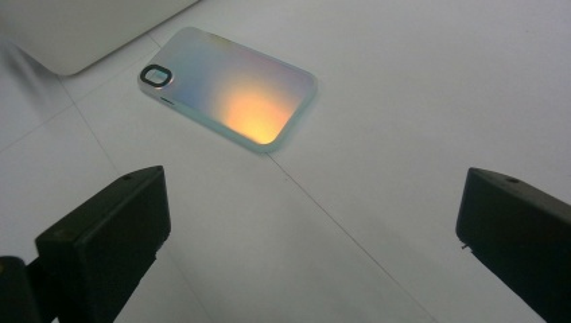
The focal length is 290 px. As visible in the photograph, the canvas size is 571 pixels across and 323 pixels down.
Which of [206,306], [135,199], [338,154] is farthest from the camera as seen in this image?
[338,154]

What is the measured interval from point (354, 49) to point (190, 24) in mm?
161

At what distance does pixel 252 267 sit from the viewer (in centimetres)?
17.7

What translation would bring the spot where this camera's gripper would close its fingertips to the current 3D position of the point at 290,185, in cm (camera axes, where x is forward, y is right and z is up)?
(8.4, -0.5, -0.7)

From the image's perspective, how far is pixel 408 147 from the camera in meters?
0.197

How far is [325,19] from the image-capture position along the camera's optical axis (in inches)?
10.35

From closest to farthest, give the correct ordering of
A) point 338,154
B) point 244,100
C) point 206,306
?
point 206,306 → point 338,154 → point 244,100

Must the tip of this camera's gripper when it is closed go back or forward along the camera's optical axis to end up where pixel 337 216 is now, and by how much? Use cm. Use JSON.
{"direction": "forward", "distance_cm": 7.1}

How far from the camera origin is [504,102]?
0.201m

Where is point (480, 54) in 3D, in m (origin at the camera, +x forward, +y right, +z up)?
(0.222, 0.150, 0.083)

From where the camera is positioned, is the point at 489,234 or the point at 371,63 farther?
the point at 371,63

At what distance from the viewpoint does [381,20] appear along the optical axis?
0.829 feet

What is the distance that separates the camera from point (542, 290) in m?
0.068

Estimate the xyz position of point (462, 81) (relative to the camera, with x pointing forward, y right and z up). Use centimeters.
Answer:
(21.4, 13.2, 6.0)

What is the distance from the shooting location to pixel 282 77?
226mm

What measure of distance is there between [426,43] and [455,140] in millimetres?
91

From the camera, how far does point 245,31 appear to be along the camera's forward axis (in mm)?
270

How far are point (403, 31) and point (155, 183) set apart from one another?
0.241m

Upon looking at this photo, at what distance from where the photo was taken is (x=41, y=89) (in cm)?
27.2

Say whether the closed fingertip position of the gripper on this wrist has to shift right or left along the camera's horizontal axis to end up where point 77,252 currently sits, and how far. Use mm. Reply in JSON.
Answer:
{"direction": "left", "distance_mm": 49}

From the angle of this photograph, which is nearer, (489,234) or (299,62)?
(489,234)

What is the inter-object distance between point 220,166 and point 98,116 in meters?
0.125

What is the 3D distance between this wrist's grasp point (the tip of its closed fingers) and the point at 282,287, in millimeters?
87

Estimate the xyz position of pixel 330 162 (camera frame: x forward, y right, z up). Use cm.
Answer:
(20.0, 3.2, 0.0)

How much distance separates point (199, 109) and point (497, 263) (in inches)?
8.00

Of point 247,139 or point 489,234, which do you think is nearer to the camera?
point 489,234

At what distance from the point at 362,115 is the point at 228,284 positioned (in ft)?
0.479
